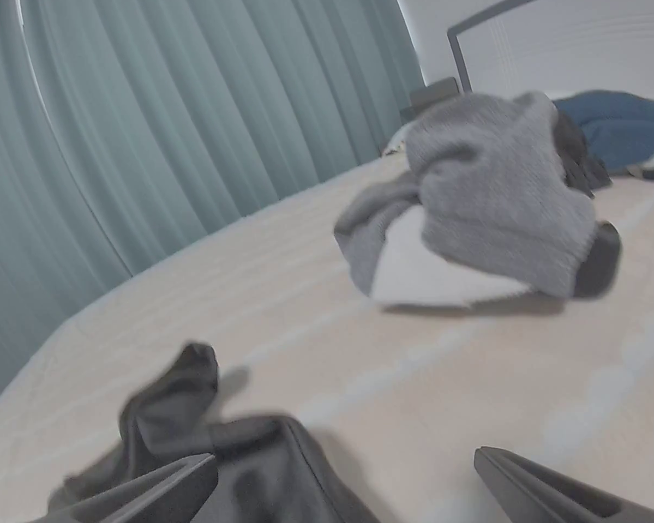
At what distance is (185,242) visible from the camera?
1261 mm

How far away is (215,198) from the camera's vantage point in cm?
124.6

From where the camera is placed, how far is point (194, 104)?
111.1cm

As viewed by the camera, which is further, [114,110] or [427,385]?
[114,110]

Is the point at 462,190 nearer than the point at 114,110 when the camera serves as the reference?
Yes

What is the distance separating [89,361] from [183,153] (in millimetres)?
1065

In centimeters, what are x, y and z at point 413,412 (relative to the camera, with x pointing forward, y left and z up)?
(10.8, -3.8, -6.5)

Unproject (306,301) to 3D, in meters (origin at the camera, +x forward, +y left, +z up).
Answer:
(0.236, 0.018, -0.034)

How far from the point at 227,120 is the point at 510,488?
1398mm

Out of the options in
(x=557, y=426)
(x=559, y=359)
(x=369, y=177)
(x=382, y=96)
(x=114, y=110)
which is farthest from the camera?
(x=382, y=96)

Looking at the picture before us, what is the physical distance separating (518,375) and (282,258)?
1.011ft

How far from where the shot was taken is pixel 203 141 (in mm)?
1166

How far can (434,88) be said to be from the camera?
4.040ft

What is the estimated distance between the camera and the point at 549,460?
2.58 inches

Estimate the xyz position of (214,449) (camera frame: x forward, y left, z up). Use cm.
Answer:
(10.6, 5.3, -8.3)

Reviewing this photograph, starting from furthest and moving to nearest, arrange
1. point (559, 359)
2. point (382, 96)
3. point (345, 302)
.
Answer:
1. point (382, 96)
2. point (345, 302)
3. point (559, 359)

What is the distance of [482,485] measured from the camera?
69mm

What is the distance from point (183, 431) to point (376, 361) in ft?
0.352

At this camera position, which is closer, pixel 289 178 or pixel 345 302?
pixel 345 302

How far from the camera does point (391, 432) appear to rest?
0.336 ft

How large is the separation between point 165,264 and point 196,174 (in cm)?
53.7

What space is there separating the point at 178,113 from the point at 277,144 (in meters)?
0.461

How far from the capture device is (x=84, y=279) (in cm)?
114.4
